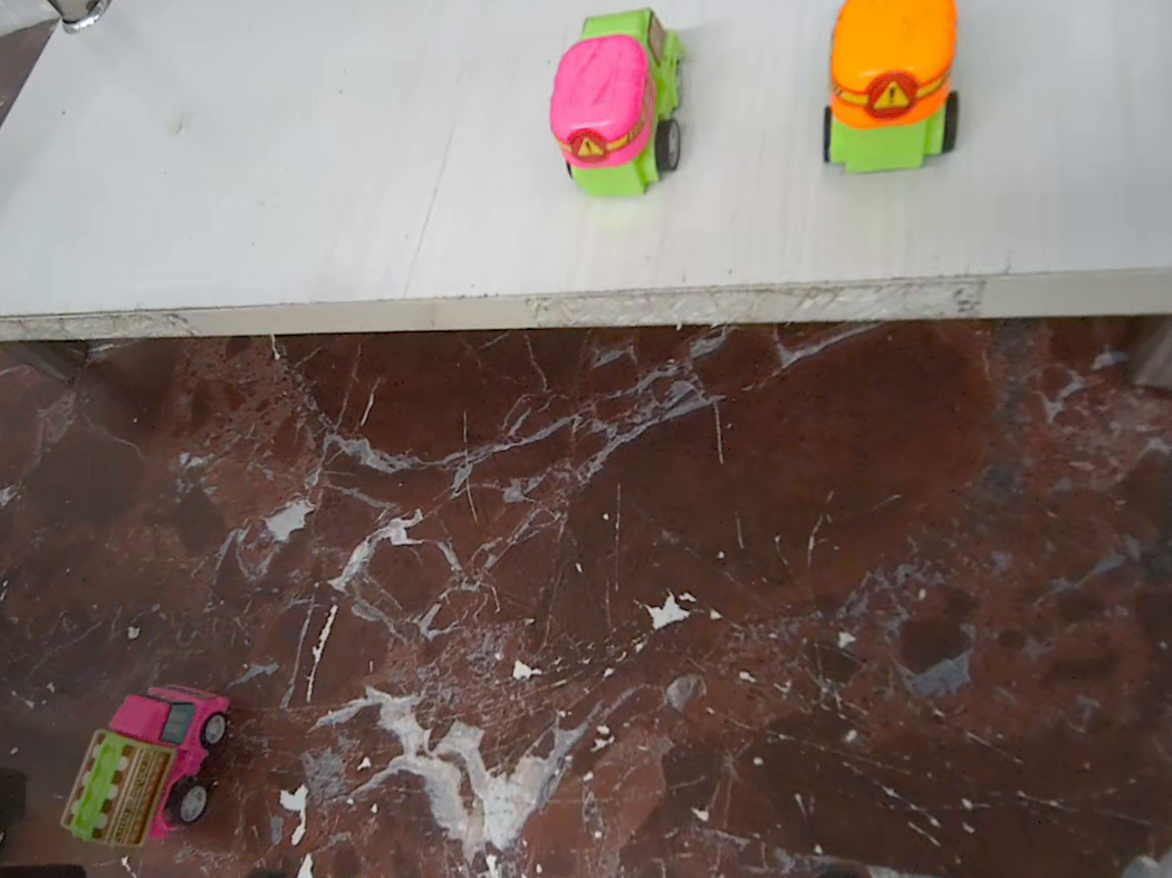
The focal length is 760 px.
If the pink toy car at (140, 793) were nudged slightly to the right from the camera's view, would the pink toy car at (140, 793) and the pink-and-green car at (616, 83) end up further apart or closer together?
=> closer together
Which side of centre, left or right, is the only one the pink toy car at (140, 793) is absent from?
=> right
To drag the orange-topped green car at (892, 111) away from the centre of the photo, which way should it be pulled, left or right?
=> right
Suppose the image is mirrored top-to-bottom; is the orange-topped green car at (892, 111) then positioned higher in it than the pink toy car at (140, 793)?
=> no
Once the image is turned upside down by a half-turn rotation, is the orange-topped green car at (892, 111) on the right or left of the pink-and-green car at (616, 83)?
=> left
For a time-of-flight sensor at the lens, would the orange-topped green car at (892, 111) or the pink toy car at (140, 793) return its echo earlier? Answer the orange-topped green car at (892, 111) or the pink toy car at (140, 793).
=> the orange-topped green car
